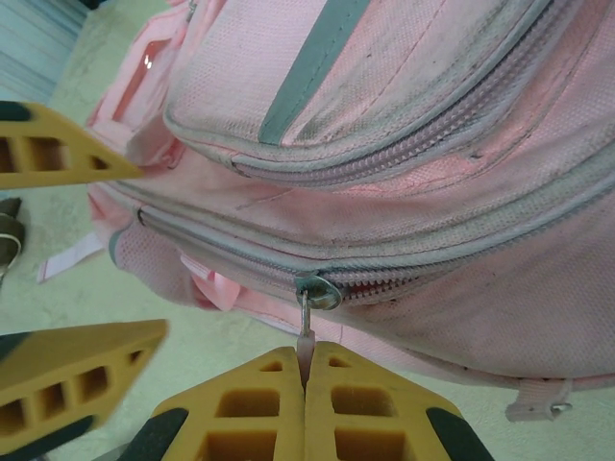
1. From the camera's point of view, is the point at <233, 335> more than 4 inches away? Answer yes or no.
Yes
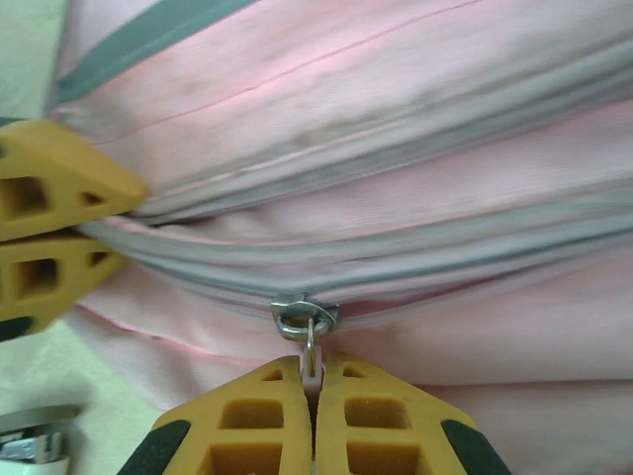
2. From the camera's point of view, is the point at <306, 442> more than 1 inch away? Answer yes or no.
Yes
